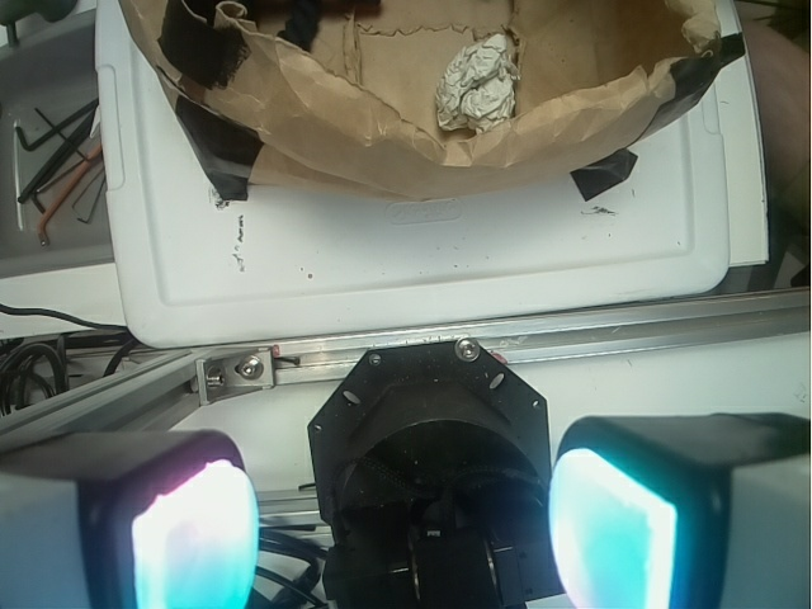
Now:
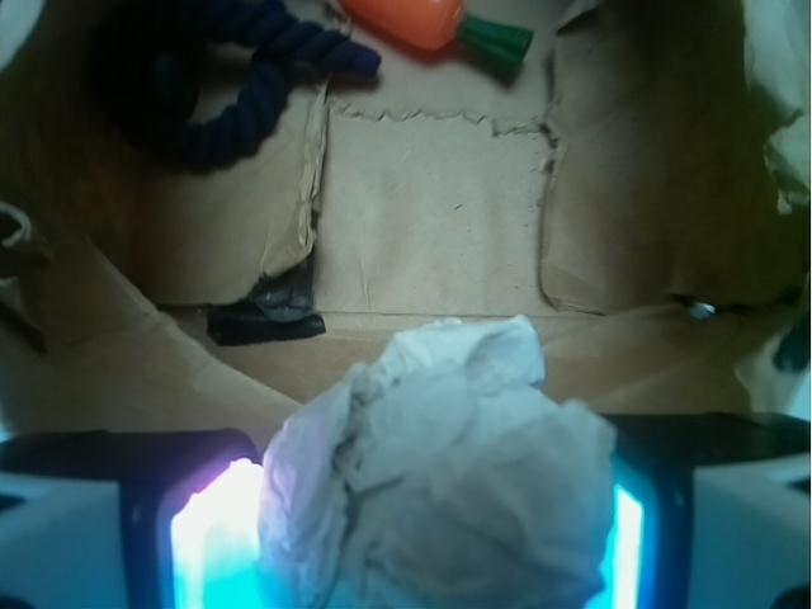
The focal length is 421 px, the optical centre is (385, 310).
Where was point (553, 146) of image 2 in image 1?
[516, 44]
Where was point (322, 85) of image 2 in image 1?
[351, 13]
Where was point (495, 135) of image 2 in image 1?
[475, 40]
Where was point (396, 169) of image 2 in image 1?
[408, 70]
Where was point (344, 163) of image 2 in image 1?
[371, 68]
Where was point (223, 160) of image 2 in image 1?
hidden
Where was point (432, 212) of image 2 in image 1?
[435, 98]
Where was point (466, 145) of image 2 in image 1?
[456, 48]
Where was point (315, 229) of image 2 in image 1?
hidden
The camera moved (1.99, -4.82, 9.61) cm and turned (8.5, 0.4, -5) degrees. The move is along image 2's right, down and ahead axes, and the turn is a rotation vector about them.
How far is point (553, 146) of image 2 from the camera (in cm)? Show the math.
Match in image 1: (516, 44)
Lens distortion: too large to triangulate
Depth ≈ 17.9 cm
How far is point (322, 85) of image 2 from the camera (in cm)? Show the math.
Match in image 1: (351, 13)
Lens distortion: too large to triangulate
Depth ≈ 18.8 cm
